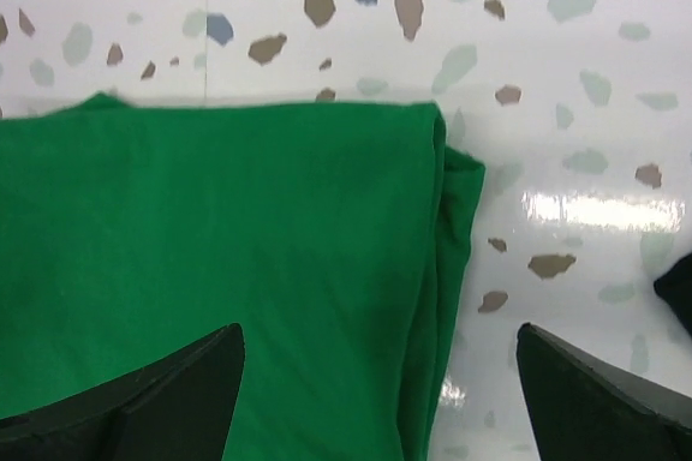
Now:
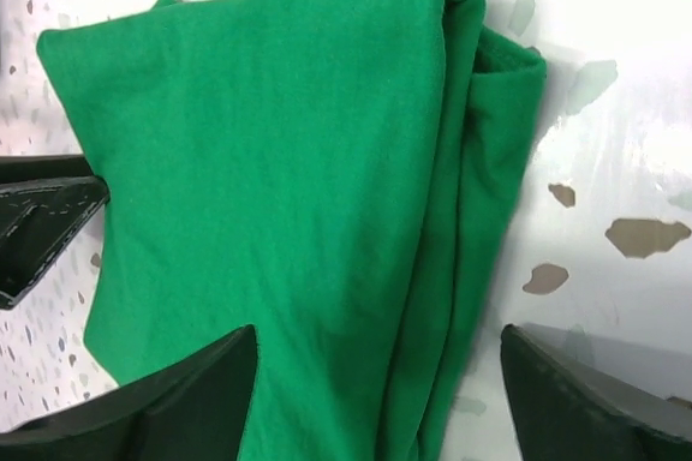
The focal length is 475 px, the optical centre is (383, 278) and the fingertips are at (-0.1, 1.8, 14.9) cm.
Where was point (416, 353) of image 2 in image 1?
[419, 370]
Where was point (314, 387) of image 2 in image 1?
[339, 421]
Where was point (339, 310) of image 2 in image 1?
[362, 354]
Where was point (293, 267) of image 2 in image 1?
[305, 326]
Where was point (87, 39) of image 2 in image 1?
[23, 132]
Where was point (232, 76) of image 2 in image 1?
[219, 172]
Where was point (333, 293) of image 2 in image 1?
[356, 342]
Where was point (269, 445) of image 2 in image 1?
out of view
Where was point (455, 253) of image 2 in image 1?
[438, 292]
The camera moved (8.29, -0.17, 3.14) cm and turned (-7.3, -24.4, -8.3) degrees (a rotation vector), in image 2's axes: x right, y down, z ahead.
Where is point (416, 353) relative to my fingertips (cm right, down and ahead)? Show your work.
Match in image 1: (419, 370)
Lens distortion: small
With the camera's turn undone = (419, 370) rotated by (7.3, 24.4, 8.3) degrees = (628, 336)
Shift in x = 628 - 416 = 212 px
Pixels from centre = 628 - 383 = 245 px
Depth = (focal length * move right - pixels from centre * move ahead) / shift = (475 * 8.29 - 245 * 3.14) / 212 = (3937.75 - 769.3) / 212 = 3168.45 / 212 = 14.9 cm
Right of the camera = (x - centre x) * depth / focal length = (416 - 383) * 14.9 / 475 = 1.0 cm
Down from the camera = (y - centre y) * depth / focal length = (353 - 278) * 14.9 / 475 = 2.4 cm
Offset = (right, down, depth) - fingertips = (1.0, 2.4, 14.9) - (-0.1, 1.8, 14.9) = (1.1, 0.6, 0.0) cm
If I closed now, would that point be between the fingertips? yes
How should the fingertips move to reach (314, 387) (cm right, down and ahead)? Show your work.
Match in image 1: (339, 421)
Lens distortion: small
With the camera's turn undone = (339, 421) rotated by (7.3, 24.4, 8.3) degrees = (529, 368)
Shift in x = 529 - 314 = 215 px
Pixels from centre = 529 - 383 = 146 px
Depth = (focal length * move right - pixels from centre * move ahead) / shift = (475 * 8.29 - 146 * 3.14) / 215 = (3937.75 - 458.44) / 215 = 3479.31 / 215 = 16.2 cm
Right of the camera = (x - centre x) * depth / focal length = (314 - 383) * 16.2 / 475 = -2.4 cm
Down from the camera = (y - centre y) * depth / focal length = (387 - 278) * 16.2 / 475 = 3.7 cm
Offset = (right, down, depth) - fingertips = (-2.4, 3.7, 16.2) - (-0.1, 1.8, 14.9) = (-2.3, 1.9, 1.3) cm
If I closed now, would that point be between the fingertips? no
